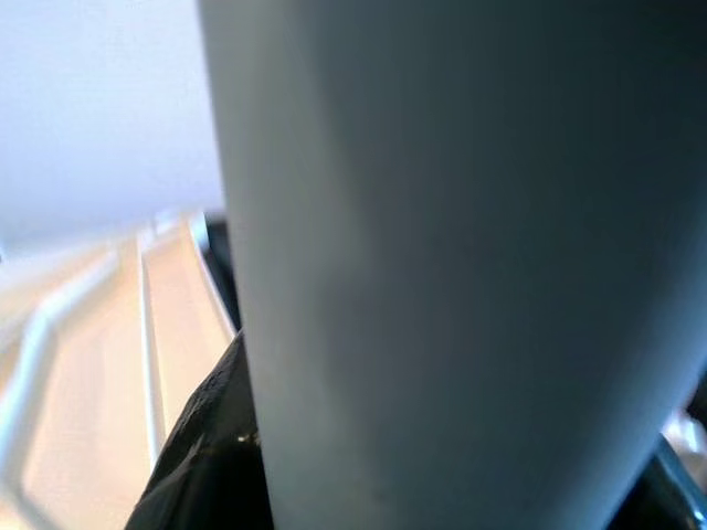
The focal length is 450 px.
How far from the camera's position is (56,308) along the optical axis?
368 millimetres

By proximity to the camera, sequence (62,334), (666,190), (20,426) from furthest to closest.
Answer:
(62,334) > (20,426) > (666,190)

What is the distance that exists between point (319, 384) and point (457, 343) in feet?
0.057

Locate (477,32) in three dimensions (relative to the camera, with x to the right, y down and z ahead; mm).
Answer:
(15, -27, 53)

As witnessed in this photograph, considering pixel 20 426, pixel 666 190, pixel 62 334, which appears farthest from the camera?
pixel 62 334

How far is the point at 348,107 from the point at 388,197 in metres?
0.020

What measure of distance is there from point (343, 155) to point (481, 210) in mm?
22

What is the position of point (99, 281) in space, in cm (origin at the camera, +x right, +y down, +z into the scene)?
(-24.5, 2.1, 43.1)

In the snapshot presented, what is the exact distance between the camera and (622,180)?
4.8 cm

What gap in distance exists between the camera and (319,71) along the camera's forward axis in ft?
0.290

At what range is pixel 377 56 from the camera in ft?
0.219

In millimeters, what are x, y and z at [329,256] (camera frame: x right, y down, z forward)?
(-3, 0, 56)

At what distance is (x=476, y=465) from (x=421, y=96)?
4.5cm

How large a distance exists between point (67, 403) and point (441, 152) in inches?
11.13

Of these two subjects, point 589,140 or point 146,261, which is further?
point 146,261

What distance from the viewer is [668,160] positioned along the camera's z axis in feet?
0.157

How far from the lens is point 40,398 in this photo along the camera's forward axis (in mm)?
263

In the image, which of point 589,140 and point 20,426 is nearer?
point 589,140

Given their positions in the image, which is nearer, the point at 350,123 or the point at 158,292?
the point at 350,123

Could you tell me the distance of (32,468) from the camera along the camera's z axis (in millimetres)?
204

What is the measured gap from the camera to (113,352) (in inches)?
11.96

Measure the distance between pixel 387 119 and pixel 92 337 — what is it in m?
0.349

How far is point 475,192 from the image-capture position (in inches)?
1.99
